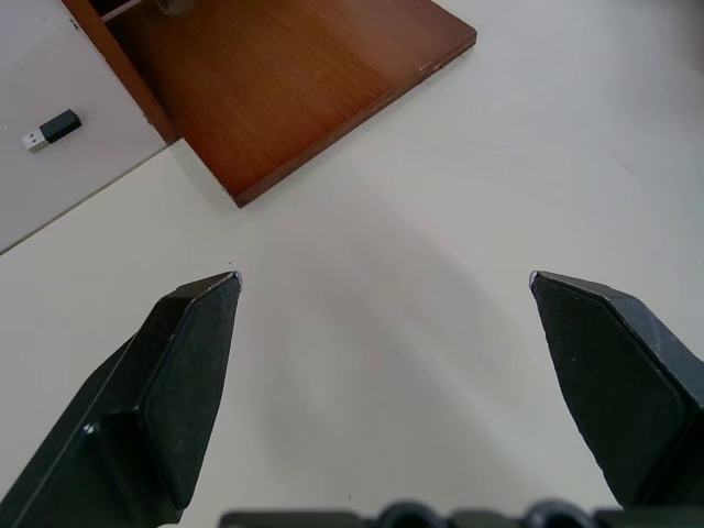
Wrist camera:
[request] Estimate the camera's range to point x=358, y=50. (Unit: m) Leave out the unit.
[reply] 0.24
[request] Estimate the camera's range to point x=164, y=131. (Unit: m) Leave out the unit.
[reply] 0.23
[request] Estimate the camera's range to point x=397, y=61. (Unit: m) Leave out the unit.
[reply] 0.23
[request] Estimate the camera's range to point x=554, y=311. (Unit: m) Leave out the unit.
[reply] 0.09
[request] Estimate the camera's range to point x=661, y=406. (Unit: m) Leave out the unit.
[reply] 0.06
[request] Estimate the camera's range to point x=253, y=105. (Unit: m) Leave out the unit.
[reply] 0.23
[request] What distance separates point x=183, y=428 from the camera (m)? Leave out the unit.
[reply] 0.07
